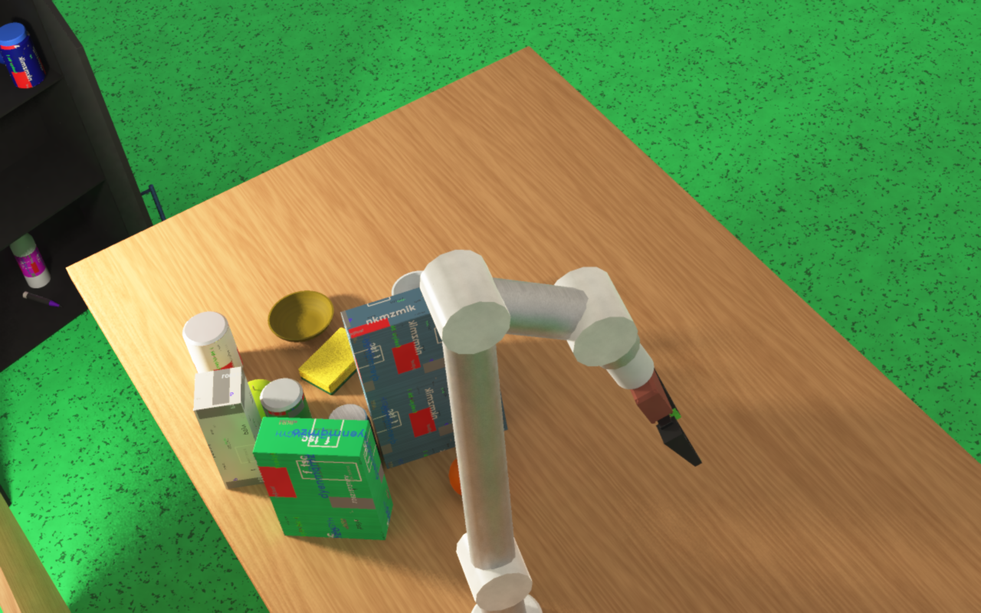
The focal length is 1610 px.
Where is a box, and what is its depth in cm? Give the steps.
Location: (324, 477)
Opposite edges: (261, 476), (385, 480)
Span in the image = √((385 - 261)² + (480 - 476)²) = 124 px
Actual span ≈ 18.0 cm
Distance from the camera = focal length · actual span / span in the image = 1610 · 18.0 / 124 = 233.7 cm
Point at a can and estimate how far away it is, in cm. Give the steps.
Location: (211, 342)
Opposite edges: (190, 352), (233, 336)
Span in the image = √((233 - 190)² + (352 - 336)²) = 46 px
Actual span ≈ 7.2 cm
Distance from the camera = focal length · actual span / span in the image = 1610 · 7.2 / 46 = 252.0 cm
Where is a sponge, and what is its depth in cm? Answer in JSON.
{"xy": [330, 364], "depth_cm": 259.0}
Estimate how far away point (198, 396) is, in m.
2.35
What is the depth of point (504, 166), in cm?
289.5
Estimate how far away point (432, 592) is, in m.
2.30
